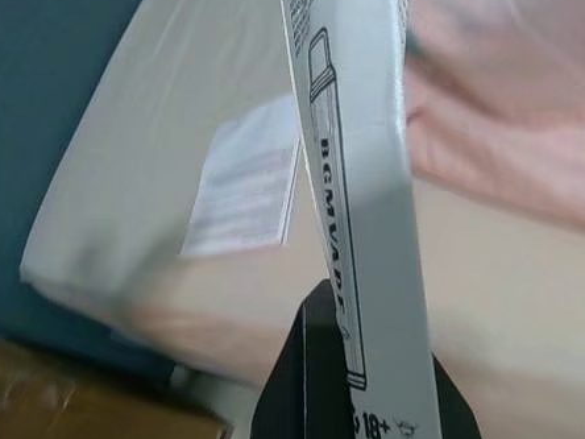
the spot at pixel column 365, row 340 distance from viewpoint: 6 centimeters
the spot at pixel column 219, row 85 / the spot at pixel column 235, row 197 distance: 20 centimeters
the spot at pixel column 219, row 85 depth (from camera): 63 centimeters
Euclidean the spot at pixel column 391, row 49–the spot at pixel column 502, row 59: 27 centimeters
